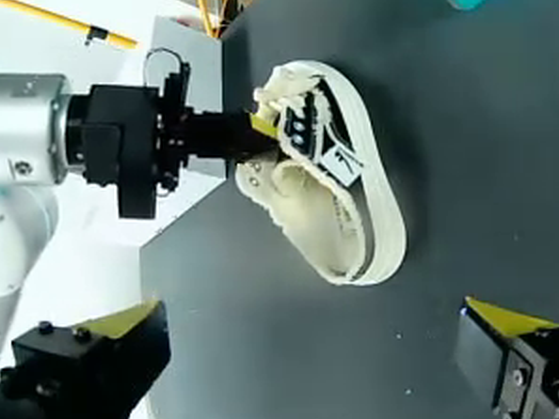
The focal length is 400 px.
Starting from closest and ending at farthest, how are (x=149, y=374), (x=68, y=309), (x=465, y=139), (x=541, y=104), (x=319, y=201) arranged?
(x=149, y=374) → (x=541, y=104) → (x=465, y=139) → (x=319, y=201) → (x=68, y=309)

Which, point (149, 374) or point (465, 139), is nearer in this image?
point (149, 374)

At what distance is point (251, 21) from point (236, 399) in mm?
588

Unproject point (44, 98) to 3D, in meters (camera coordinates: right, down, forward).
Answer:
(-0.185, -0.080, 0.261)

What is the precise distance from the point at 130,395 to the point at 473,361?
93 millimetres

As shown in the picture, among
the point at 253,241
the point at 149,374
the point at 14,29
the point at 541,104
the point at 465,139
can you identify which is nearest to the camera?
the point at 149,374

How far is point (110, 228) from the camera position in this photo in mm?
715

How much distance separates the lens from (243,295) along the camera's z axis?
0.507 metres

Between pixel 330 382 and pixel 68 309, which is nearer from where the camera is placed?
pixel 330 382

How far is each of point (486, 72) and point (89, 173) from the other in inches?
13.43

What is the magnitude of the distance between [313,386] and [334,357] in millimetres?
46

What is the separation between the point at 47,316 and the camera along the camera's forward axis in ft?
4.545

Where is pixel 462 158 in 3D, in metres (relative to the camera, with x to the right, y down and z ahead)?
(0.146, -0.039, 0.294)

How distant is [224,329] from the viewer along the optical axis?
535 millimetres

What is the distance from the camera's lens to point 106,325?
94mm

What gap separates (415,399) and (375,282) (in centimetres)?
11.3

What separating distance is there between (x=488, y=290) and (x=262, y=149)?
0.225 m

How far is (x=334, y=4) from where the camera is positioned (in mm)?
451

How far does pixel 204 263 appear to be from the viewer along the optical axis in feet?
1.983

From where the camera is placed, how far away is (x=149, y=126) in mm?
283

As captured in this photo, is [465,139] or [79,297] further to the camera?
[79,297]

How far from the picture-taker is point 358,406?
1.111 feet

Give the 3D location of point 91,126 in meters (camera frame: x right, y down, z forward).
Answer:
(-0.146, -0.060, 0.276)
